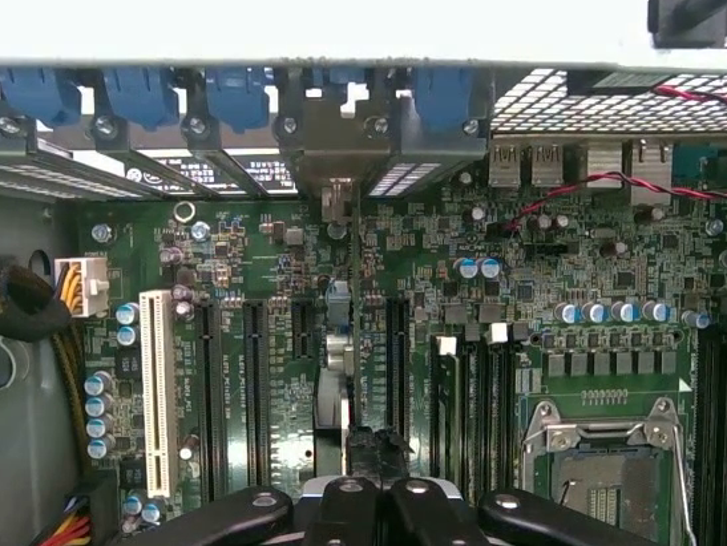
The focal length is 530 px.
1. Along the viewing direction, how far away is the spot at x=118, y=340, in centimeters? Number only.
21.7
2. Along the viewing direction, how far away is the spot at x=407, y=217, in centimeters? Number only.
22.9
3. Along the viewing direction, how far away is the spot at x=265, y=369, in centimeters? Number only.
22.7
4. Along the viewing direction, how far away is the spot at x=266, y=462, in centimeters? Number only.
22.8
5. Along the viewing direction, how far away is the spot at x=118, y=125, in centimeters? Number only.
11.3
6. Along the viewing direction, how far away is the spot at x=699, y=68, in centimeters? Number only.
8.2
